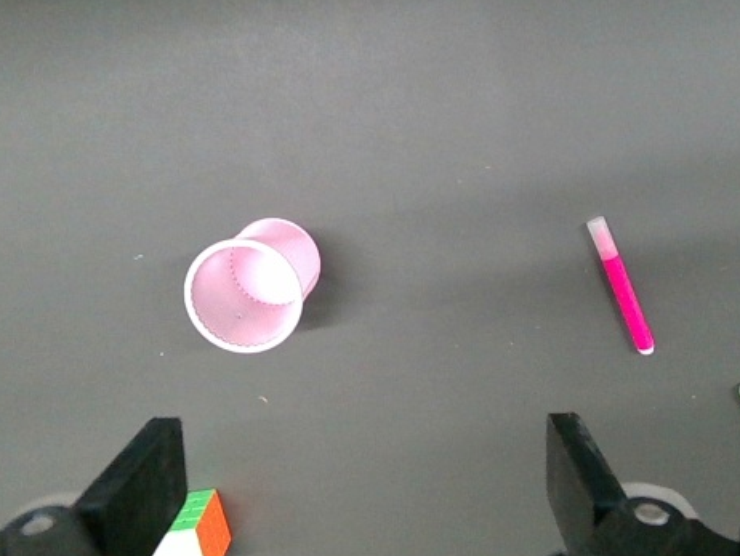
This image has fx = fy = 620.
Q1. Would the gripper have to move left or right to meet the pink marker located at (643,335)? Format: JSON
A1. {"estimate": "right"}

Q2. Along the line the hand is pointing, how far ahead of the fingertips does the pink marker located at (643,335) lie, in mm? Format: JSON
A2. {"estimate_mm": 370}

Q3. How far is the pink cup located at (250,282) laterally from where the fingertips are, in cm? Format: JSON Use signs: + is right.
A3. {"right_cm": -12.5}

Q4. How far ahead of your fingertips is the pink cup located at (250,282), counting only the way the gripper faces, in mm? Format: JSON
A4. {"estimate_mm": 368}

